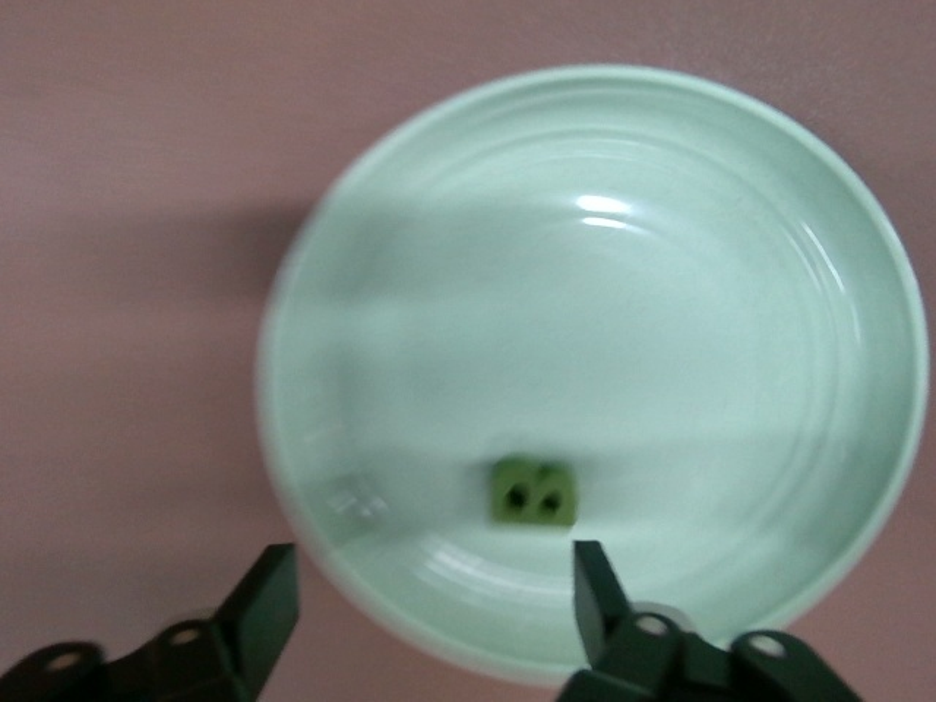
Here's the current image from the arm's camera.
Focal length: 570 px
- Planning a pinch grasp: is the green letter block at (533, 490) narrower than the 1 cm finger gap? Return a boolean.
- false
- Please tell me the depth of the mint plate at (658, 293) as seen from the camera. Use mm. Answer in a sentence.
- The mint plate at (658, 293) has a depth from the camera of 181 mm.
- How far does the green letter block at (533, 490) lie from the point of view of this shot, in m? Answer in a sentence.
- The green letter block at (533, 490) is at a depth of 0.196 m.
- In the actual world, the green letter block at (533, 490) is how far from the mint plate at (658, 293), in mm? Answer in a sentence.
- The estimated distance from the mint plate at (658, 293) to the green letter block at (533, 490) is 79 mm.
